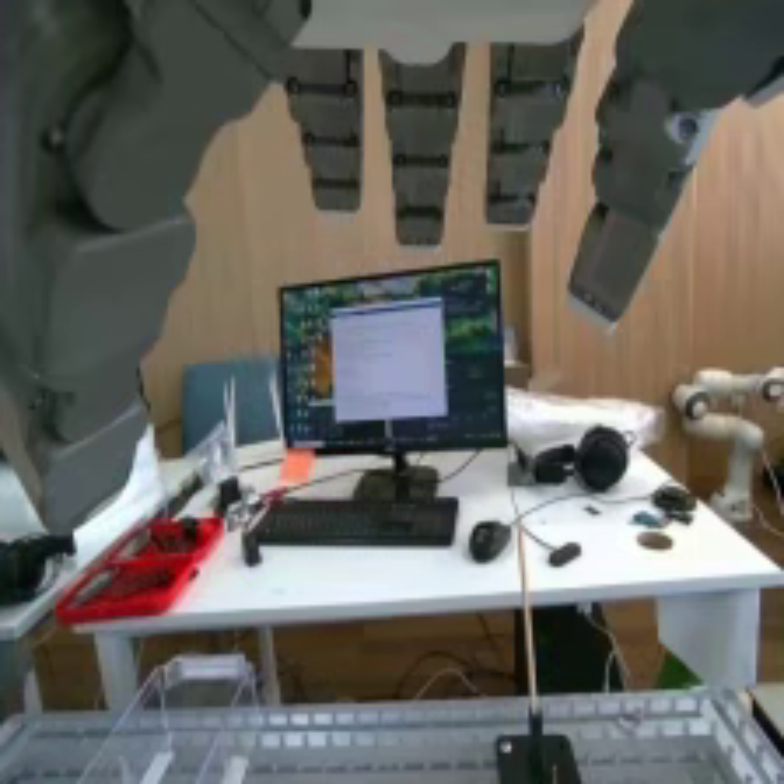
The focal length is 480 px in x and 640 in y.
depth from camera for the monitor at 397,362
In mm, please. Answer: 1130 mm.
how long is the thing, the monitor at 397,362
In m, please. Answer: 0.524 m.
